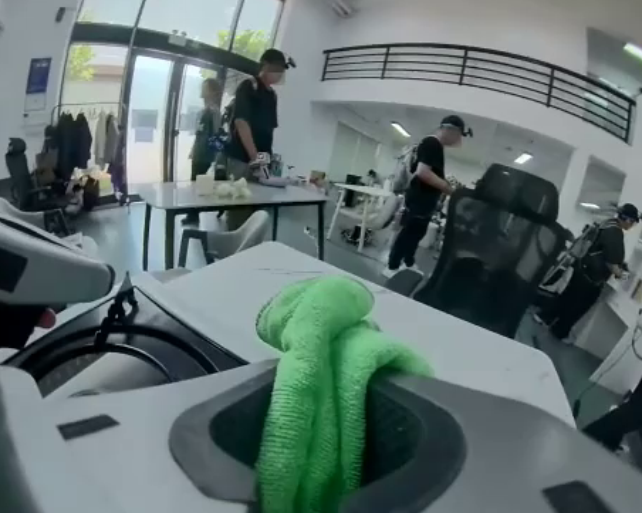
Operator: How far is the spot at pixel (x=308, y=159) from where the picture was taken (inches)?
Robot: around 191 in
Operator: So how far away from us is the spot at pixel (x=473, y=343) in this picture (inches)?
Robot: around 13 in
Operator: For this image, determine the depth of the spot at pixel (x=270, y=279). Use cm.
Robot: around 38 cm
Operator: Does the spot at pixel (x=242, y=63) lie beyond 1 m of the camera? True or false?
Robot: true
